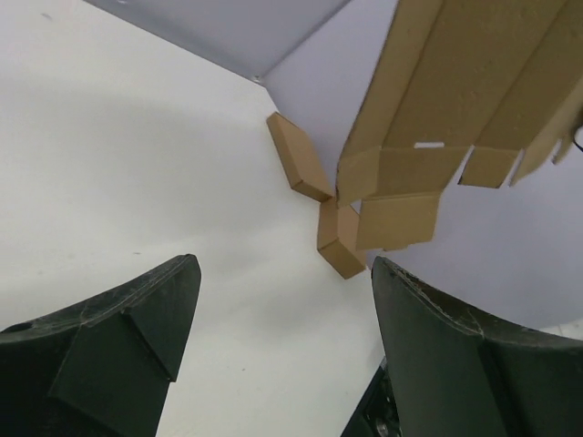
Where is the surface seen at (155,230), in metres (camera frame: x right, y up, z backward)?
(-0.155, -0.010, -0.394)

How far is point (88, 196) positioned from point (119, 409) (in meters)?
0.32

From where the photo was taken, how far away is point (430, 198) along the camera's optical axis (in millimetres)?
326

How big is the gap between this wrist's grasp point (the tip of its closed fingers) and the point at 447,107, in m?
0.18

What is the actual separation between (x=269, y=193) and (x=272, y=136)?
207mm

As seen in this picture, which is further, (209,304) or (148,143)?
(148,143)

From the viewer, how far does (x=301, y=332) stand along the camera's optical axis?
0.51 m

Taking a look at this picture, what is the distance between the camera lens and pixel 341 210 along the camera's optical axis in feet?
2.51

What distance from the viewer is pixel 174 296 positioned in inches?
4.71

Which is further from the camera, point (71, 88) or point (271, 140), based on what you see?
point (271, 140)

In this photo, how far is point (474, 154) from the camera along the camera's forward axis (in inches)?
11.78

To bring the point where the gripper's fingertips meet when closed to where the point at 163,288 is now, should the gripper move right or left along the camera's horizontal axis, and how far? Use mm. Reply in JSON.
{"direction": "left", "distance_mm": 36}

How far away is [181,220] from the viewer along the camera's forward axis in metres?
0.44

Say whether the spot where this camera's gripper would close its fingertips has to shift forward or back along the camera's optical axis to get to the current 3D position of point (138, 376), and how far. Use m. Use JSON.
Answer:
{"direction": "back", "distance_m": 0.056}

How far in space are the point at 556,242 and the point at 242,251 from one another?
63.9 centimetres

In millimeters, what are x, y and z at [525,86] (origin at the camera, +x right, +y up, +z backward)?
(169, 99, -259)

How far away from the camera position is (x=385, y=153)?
26.9 cm

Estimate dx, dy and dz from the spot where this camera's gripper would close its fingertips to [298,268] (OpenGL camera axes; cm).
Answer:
(0.9, -6.1, -44.9)

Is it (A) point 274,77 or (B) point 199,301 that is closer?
(B) point 199,301

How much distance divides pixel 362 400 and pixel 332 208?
386 millimetres

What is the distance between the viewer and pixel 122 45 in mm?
528

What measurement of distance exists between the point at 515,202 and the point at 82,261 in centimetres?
78.5

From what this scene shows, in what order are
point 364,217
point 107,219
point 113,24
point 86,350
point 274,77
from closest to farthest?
point 86,350 → point 364,217 → point 107,219 → point 113,24 → point 274,77

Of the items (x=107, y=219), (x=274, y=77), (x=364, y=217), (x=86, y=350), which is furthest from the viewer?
(x=274, y=77)

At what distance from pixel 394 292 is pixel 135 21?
691 millimetres

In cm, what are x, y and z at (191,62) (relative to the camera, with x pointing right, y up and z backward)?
(-19.9, 30.7, -68.1)

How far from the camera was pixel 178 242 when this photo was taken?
41.3 cm
